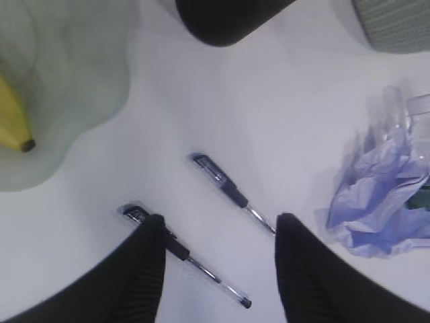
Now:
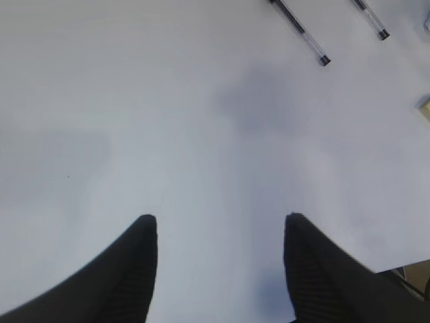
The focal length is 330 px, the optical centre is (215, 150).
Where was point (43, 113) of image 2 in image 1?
out of view
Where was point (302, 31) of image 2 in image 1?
[219, 281]
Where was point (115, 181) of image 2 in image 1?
out of view
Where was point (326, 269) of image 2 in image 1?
on the gripper
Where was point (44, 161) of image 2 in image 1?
out of view
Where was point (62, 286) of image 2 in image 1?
on the gripper
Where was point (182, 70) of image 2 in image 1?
out of view
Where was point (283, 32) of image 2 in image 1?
[200, 288]
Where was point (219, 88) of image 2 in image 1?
out of view
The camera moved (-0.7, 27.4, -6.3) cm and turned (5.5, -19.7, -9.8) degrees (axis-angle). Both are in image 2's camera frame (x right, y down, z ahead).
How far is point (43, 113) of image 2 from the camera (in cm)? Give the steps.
Same point in image 1: out of view, so can't triangulate
Depth by eye: about 31.1 cm
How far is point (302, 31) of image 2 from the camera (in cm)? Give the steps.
Same point in image 1: (219, 281)
Lens distortion: small
Without the rotation = (219, 281) rotated by (-5.5, 19.7, 9.8) degrees = (312, 337)
Disparity in y = 337 - 31 = 306 px
Pixels from centre = 337 - 150 = 187 px
Depth = (focal length * move down - pixels from centre * move ahead) / disparity = (330 * 27.4 - 187 * (-6.3)) / 306 = (9042 - (-1178.1)) / 306 = 10220.1 / 306 = 33.4 cm
